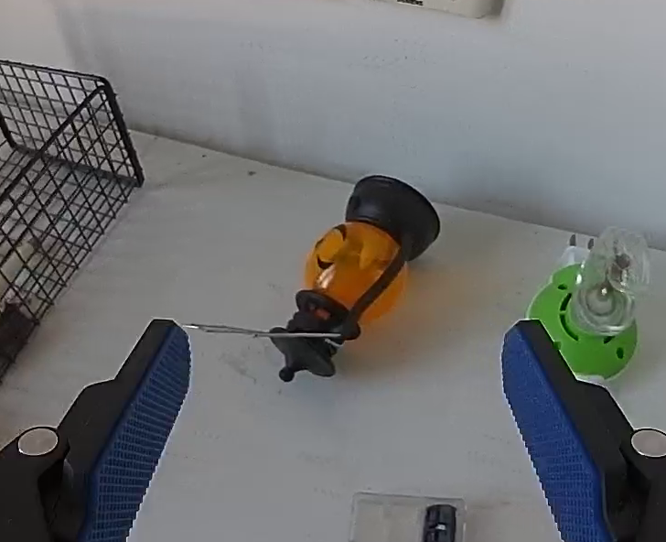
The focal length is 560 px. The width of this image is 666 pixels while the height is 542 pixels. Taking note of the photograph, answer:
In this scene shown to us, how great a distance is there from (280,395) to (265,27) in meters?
0.212

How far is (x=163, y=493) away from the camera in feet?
0.859

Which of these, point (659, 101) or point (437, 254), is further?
point (437, 254)

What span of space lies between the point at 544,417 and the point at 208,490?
215mm

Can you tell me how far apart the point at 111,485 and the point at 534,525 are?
0.229 meters

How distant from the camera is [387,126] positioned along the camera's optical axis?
13.42 inches

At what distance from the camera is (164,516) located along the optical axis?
0.255m

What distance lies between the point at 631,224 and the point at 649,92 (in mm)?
102

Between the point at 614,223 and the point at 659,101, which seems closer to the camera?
the point at 659,101

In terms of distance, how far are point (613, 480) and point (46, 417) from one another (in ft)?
0.977

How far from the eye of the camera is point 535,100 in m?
0.289

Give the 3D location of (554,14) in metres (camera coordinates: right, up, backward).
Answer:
(0.111, 0.125, -0.245)

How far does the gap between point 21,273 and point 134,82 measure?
0.163 m

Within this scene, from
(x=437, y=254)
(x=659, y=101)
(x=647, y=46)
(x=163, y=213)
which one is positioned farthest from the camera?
(x=163, y=213)

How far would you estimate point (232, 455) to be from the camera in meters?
0.274

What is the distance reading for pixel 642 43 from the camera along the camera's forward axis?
238 mm

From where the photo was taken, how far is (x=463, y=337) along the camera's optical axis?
30.8 cm

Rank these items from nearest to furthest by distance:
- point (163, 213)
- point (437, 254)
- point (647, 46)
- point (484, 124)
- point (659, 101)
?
point (647, 46), point (659, 101), point (484, 124), point (437, 254), point (163, 213)

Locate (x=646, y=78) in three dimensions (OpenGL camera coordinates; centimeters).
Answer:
(16.5, 9.6, -25.1)

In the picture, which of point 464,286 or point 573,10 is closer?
point 573,10

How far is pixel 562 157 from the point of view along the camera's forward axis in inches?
12.32

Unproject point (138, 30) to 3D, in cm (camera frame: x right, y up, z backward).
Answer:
(-13.5, 16.1, -34.6)

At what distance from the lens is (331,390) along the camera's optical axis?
29.4 cm
